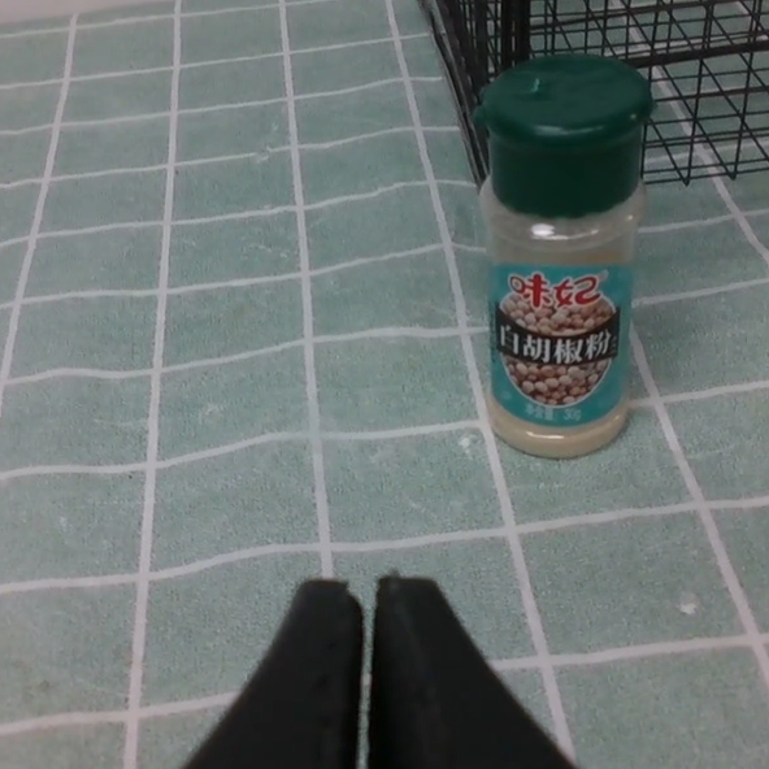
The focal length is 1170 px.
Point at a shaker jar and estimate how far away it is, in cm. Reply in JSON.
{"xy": [561, 266], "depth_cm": 26.7}
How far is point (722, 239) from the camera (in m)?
0.372
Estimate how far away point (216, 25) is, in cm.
51.7
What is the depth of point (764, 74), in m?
0.443
